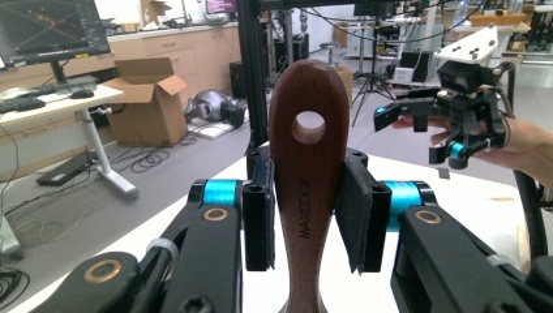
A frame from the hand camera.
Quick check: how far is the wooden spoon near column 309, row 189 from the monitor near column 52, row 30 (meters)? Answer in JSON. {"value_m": 1.938}
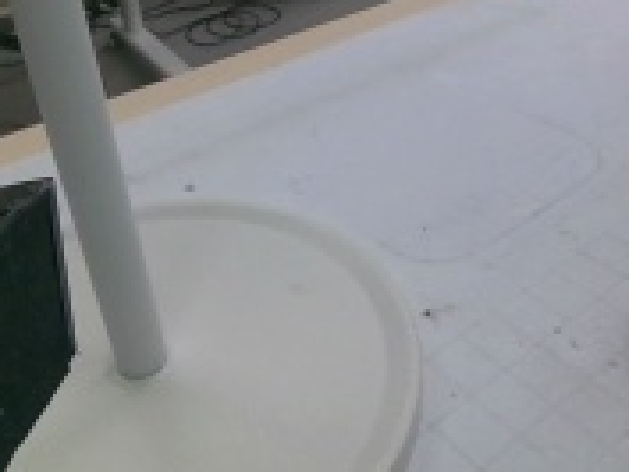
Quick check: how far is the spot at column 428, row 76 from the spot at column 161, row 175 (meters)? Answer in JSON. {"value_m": 0.188}
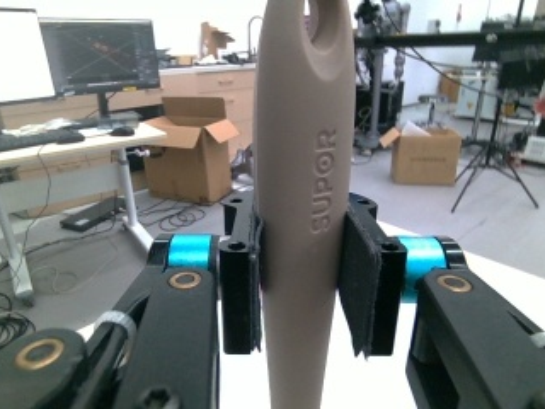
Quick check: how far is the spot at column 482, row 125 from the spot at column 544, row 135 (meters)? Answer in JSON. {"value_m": 1.367}
